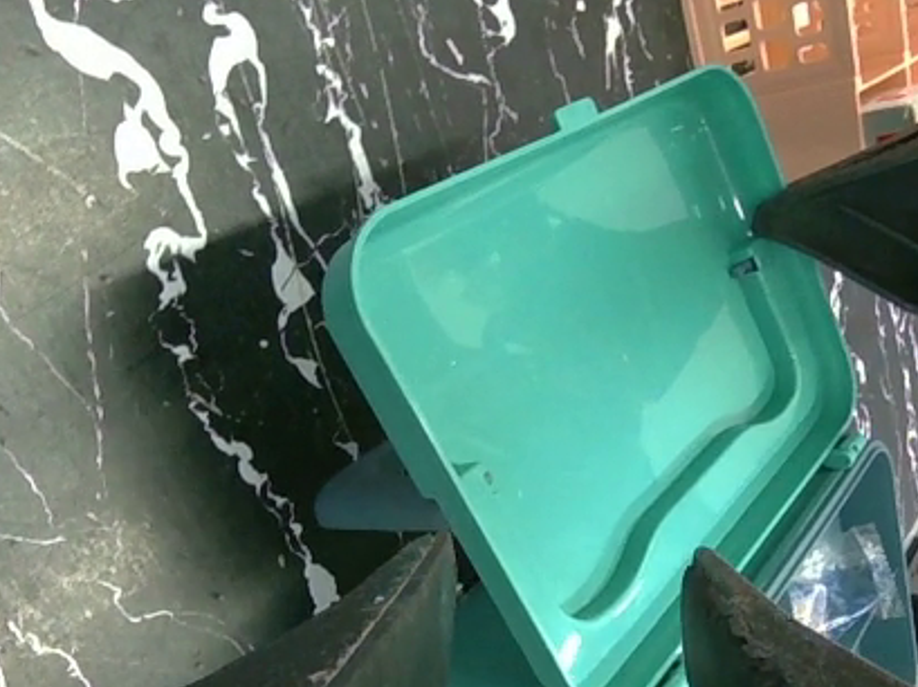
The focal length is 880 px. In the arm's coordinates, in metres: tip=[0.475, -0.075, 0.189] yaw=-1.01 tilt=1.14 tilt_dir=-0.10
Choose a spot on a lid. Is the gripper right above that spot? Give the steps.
Lid: pixel (607, 376)
Going straight down, the gripper lands at: (98, 485)
Error right in the picture ≈ 0.134 m
Error up in the picture ≈ 0.033 m
Picture right, in the arm's axes = (cos(yaw), sin(yaw)) = (cos(-1.01), sin(-1.01)) = (0.532, -0.847)
Picture up, in the arm's axes = (-sin(yaw), cos(yaw)) = (0.847, 0.532)
Move = error right * picture right + error up * picture up = 0.134 * (0.532, -0.847) + 0.033 * (0.847, 0.532) = (0.099, -0.096) m
New position = tip + move = (0.475, -0.075) + (0.099, -0.096) = (0.574, -0.171) m
Length of the move = sqrt(0.099^2 + (-0.096)^2) = 0.138 m
Lined up (within 0.02 m)? 0.138 >= 0.02, so no
